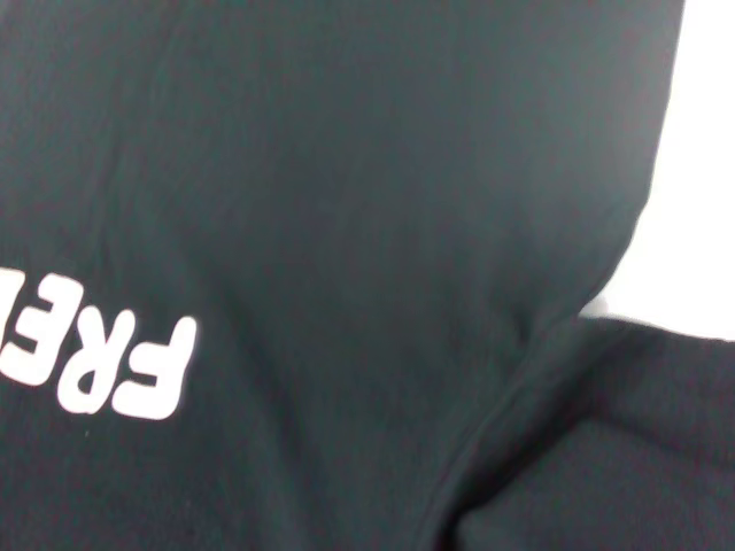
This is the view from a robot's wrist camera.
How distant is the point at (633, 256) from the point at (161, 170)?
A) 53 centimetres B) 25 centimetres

B)

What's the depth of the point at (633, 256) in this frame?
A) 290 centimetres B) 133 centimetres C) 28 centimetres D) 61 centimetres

C)

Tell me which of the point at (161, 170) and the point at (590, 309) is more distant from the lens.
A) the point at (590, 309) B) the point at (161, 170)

B)

